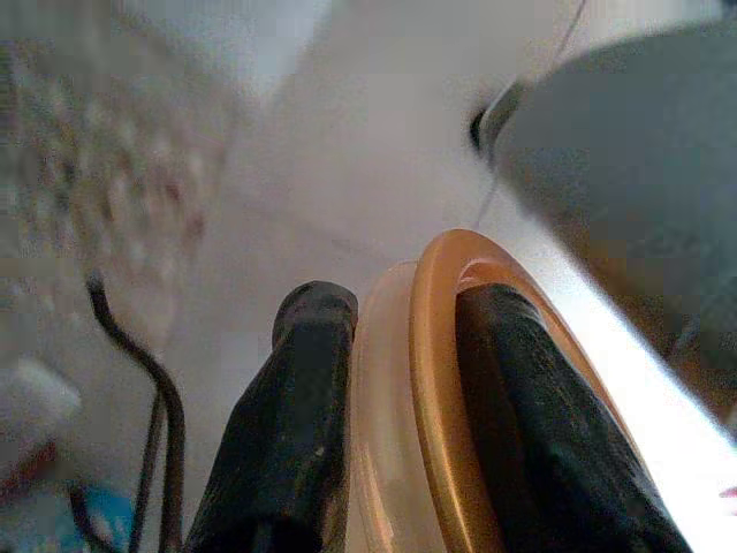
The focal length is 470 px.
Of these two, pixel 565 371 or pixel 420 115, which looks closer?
pixel 565 371

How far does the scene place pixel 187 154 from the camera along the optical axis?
569 mm

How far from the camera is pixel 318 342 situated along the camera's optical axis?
71mm

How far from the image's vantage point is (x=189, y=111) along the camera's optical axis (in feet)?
1.772

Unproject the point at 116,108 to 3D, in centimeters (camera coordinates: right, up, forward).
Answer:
(-30.0, 19.9, 54.5)

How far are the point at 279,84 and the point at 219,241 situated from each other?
0.219 metres

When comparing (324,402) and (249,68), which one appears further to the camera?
(249,68)

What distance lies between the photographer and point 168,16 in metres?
0.487

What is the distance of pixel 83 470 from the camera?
2.826 ft

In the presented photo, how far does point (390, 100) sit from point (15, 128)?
1.522ft

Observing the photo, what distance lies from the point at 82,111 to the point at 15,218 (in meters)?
0.191

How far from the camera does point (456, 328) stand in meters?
0.084

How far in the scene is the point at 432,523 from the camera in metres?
0.064

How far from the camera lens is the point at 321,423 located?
0.192ft

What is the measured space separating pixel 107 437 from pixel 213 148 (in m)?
0.570

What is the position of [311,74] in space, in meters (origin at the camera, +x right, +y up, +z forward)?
(-0.067, 0.226, 0.516)

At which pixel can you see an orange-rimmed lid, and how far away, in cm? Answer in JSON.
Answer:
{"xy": [442, 380], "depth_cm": 7.2}

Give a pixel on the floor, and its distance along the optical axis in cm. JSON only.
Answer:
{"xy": [324, 173], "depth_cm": 56.9}

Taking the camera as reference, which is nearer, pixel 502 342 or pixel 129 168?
pixel 502 342
